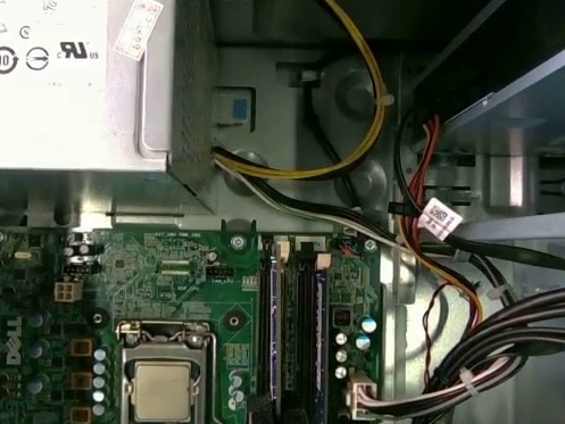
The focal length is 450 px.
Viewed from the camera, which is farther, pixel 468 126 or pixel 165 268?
pixel 165 268

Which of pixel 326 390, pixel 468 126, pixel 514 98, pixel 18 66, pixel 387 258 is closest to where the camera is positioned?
pixel 18 66

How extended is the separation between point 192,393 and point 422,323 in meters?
0.14

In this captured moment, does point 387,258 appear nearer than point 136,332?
No

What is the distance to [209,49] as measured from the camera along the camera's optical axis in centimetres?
20.5

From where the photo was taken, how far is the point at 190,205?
194mm

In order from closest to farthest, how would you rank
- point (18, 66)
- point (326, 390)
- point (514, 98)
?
point (18, 66), point (514, 98), point (326, 390)

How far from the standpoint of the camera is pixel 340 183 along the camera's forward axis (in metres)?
0.26

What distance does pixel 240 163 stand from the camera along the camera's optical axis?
23.1 cm

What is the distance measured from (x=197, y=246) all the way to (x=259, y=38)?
12.0cm

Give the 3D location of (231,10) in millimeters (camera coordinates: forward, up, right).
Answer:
(216, 94, -24)

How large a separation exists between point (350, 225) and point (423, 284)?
60mm

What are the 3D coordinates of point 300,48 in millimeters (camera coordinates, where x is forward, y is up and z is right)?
(268, 95, 10)

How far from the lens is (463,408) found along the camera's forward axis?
26.7 centimetres

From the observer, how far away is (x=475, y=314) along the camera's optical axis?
0.816 feet

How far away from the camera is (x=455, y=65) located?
21.3cm

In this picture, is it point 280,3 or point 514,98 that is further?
point 280,3

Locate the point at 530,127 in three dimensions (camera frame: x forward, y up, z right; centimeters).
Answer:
(20.9, 3.7, 10.9)

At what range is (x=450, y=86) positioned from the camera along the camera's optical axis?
0.22 m

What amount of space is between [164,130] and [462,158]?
0.20 meters

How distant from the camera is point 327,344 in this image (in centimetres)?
23.5

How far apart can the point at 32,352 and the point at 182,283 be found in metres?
0.09

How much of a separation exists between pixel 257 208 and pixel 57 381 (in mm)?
146
